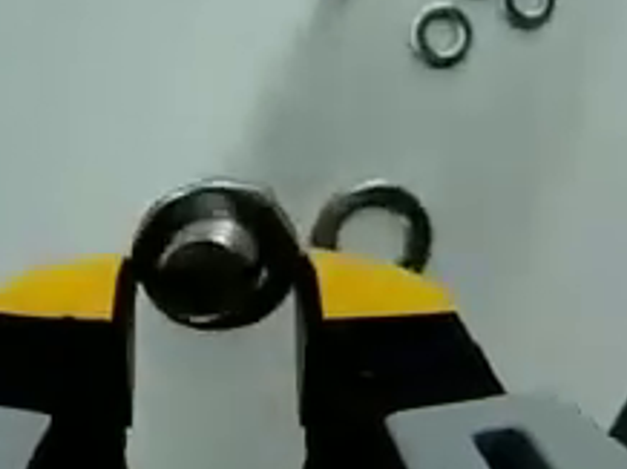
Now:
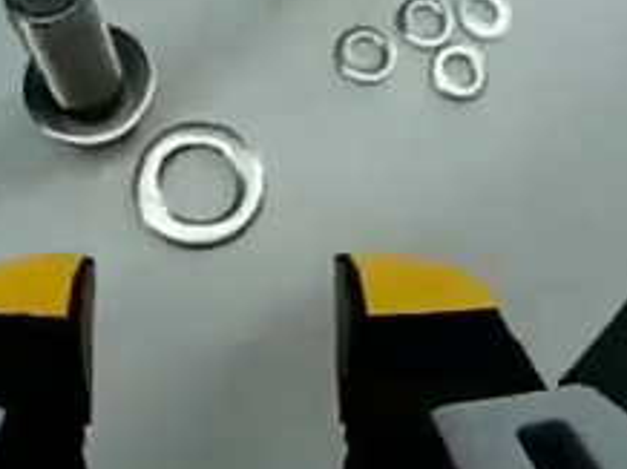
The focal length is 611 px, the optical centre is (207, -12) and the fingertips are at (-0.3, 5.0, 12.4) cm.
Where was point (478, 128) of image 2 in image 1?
[565, 38]
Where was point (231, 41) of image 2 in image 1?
[313, 98]
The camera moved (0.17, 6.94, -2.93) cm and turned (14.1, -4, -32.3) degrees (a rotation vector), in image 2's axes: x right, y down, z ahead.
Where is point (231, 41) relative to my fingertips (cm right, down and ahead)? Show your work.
Same point in image 1: (313, 98)
Lens distortion: small
Without the rotation = (313, 98) rotated by (-14.1, 4, 32.3) degrees = (239, 316)
Disparity in y = 316 - 41 = 275 px
Pixels from centre = 316 - (-12) = 328 px
Depth = (focal length * move down - pixels from centre * move ahead) / disparity = (611 * 6.94 - 328 * (-2.93)) / 275 = (4240.34 - (-961.04)) / 275 = 5201.38 / 275 = 18.9 cm
Right of the camera = (x - centre x) * depth / focal length = (231 - 207) * 18.9 / 611 = 0.7 cm
Down from the camera = (y - centre y) * depth / focal length = (41 - (-12)) * 18.9 / 611 = 1.6 cm
From the fingertips = (right, down, depth) - fingertips = (0.7, 1.6, 18.9) - (-0.3, 5.0, 12.4) = (1.0, -3.4, 6.5) cm
Between the fingers? no
